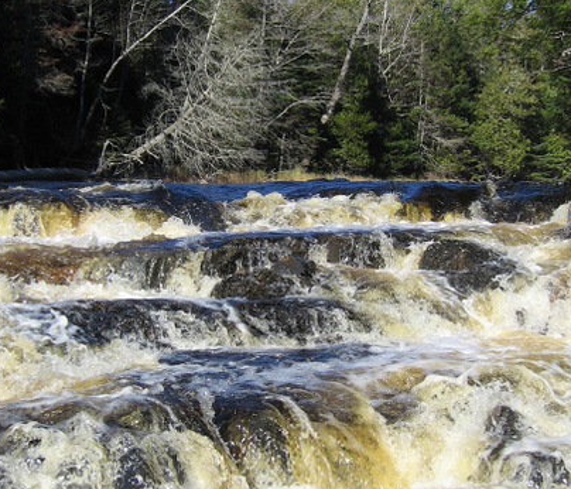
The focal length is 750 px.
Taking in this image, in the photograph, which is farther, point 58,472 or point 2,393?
point 2,393

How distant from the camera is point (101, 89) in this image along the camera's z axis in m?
22.0

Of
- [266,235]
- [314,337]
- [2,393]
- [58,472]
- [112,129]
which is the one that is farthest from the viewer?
[112,129]

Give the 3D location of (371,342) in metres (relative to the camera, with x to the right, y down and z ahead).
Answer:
(0.86, 0.99, 7.54)

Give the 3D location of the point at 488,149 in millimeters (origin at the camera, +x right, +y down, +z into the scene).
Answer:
(7582, -3568, 27883)

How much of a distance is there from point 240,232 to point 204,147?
32.9ft

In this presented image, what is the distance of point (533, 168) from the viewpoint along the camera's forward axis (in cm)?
2825

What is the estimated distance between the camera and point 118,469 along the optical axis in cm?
471

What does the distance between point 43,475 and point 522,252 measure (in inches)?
271

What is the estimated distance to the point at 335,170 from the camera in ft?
91.5

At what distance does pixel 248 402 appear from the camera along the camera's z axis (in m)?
5.54

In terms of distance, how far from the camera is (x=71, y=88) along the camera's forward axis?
22.4 m

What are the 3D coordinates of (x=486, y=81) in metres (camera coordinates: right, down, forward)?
(7.80, -6.32, 28.86)

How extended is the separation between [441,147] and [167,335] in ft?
76.8

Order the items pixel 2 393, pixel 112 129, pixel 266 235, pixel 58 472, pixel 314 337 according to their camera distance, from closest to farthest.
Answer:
pixel 58 472 → pixel 2 393 → pixel 314 337 → pixel 266 235 → pixel 112 129

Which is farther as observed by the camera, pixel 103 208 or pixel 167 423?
pixel 103 208

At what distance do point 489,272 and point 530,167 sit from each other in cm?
2059

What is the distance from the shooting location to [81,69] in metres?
22.2

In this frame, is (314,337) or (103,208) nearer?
(314,337)

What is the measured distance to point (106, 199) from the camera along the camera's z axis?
12048 millimetres

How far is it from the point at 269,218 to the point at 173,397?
288 inches

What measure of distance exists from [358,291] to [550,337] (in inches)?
83.3

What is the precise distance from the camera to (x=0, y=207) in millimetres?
11010
